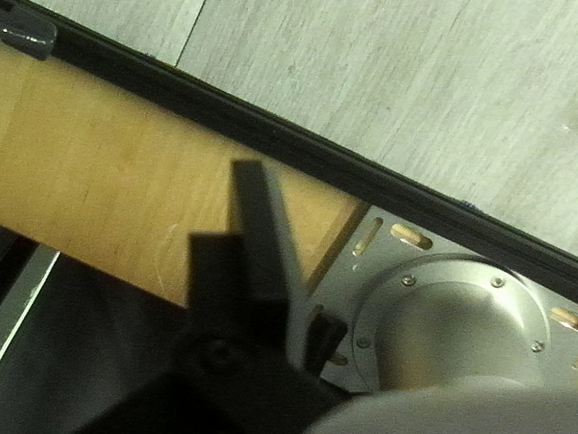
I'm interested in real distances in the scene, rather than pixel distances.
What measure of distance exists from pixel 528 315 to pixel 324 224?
0.134 meters

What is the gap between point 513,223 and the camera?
1.892 ft

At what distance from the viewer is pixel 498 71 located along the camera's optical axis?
0.534 meters

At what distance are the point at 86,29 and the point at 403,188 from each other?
0.222 metres

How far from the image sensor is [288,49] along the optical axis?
1.740 ft

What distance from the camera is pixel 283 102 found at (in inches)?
21.42

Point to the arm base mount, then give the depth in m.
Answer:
(456, 313), 0.513 m

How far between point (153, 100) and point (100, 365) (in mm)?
275

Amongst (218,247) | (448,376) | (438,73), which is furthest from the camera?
(438,73)

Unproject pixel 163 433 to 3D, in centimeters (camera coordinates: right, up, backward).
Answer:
(-1.5, -2.6, -10.2)

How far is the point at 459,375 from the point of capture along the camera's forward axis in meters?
0.461

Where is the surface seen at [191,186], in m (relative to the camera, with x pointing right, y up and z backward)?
(-0.060, 0.019, -0.523)

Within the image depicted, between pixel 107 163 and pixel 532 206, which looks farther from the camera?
pixel 532 206

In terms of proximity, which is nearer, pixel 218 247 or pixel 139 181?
pixel 218 247

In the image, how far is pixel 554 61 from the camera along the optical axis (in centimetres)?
53.1

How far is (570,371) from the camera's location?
0.610 m

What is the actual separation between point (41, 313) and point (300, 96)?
0.897 ft

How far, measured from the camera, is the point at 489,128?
548 mm
